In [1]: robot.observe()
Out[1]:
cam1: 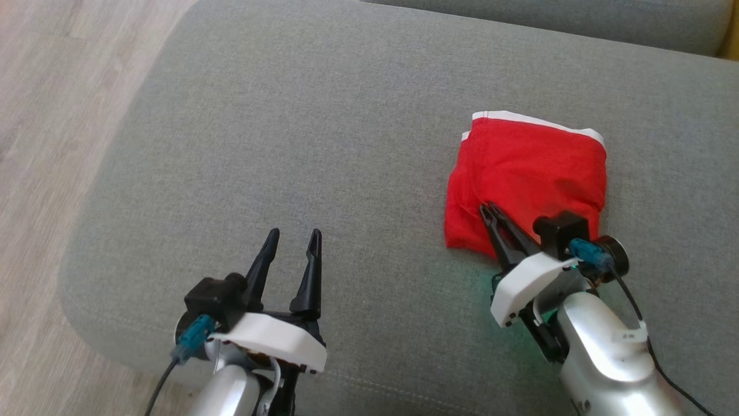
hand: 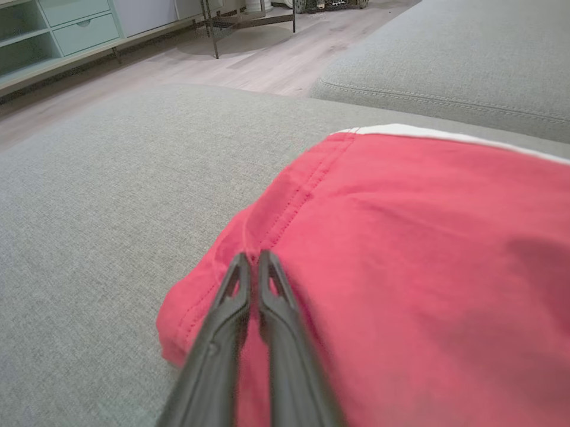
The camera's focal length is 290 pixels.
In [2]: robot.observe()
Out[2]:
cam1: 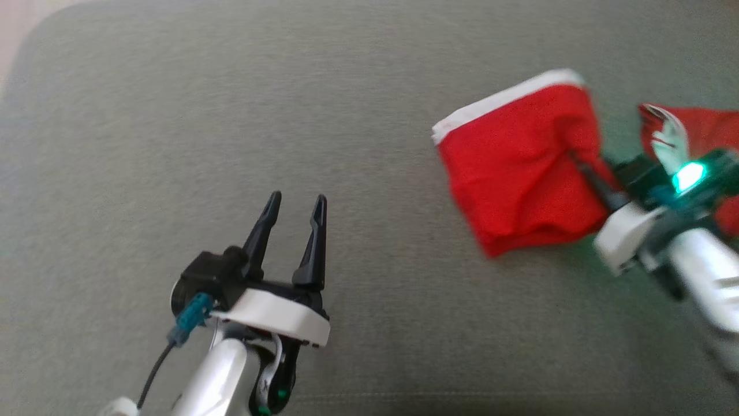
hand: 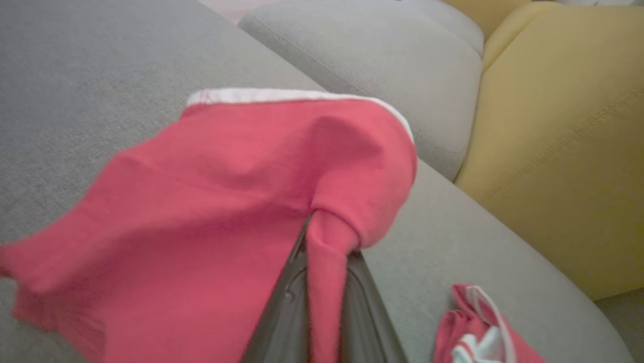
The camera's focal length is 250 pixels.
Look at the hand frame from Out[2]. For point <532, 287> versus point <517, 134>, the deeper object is point <517, 134>.
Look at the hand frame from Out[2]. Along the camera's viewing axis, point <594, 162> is 307 mm out.
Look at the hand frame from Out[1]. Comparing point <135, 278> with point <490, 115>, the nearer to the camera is point <135, 278>.
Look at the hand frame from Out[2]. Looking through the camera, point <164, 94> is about 202 mm away.
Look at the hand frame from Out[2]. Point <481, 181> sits 441 mm from the camera.
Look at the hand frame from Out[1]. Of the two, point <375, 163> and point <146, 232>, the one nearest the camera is point <375, 163>.
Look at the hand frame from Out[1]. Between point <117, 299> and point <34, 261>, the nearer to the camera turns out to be point <117, 299>.
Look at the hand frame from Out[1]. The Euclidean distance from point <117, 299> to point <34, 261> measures 81 mm.
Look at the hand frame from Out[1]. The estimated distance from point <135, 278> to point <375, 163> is 143 mm.
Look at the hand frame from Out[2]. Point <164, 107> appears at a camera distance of 194 mm.
